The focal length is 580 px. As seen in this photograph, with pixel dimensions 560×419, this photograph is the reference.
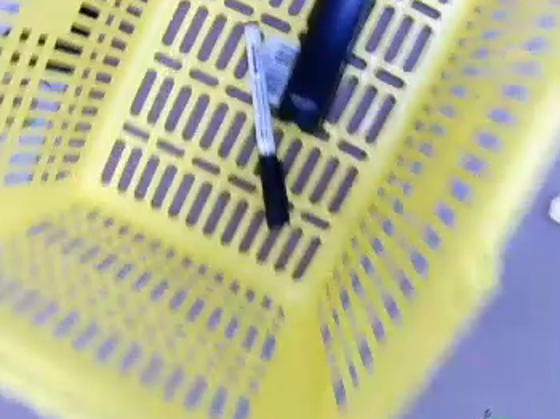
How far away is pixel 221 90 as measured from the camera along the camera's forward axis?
1.244ft

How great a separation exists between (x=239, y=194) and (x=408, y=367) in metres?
0.208

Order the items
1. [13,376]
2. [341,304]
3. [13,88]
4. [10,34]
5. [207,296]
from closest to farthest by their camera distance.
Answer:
[13,376] → [10,34] → [13,88] → [341,304] → [207,296]

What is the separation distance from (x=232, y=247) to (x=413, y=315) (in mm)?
197

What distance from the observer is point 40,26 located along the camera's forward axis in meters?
0.275

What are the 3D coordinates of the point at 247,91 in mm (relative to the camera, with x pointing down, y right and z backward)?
(-78, -21, -378)

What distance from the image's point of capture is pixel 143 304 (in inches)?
12.10

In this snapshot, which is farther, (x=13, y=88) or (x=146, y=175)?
(x=146, y=175)

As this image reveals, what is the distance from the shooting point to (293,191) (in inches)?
15.18

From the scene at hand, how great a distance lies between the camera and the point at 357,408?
223mm

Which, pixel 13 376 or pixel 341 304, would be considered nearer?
pixel 13 376

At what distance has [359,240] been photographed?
0.353 m

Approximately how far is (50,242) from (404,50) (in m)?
0.251

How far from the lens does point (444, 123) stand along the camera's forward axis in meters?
0.295

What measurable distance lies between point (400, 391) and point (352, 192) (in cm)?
18.9

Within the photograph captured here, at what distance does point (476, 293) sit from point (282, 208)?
193 mm

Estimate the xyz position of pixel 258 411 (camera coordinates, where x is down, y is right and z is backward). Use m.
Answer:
(0.097, -0.010, -0.268)

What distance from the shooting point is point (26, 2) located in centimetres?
25.5

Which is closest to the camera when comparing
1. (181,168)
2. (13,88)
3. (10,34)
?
(10,34)

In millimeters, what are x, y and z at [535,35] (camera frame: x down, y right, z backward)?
(-77, 109, -227)

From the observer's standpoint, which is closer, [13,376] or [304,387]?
[13,376]

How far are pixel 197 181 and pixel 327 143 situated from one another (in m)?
0.091

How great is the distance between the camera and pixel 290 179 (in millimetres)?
384
